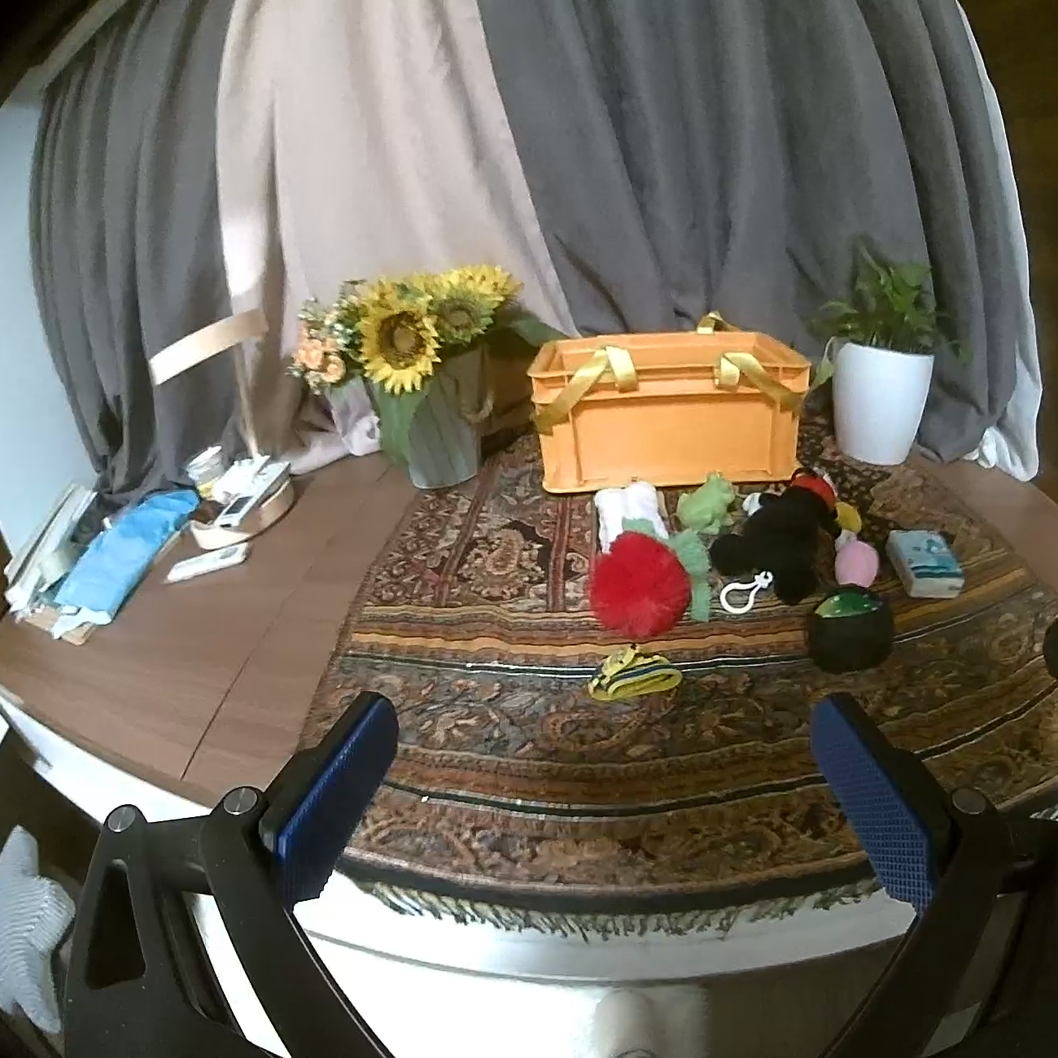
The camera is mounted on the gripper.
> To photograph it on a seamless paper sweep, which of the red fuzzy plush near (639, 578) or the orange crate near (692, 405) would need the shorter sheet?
the red fuzzy plush
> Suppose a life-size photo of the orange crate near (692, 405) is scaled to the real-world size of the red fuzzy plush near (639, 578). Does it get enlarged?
no
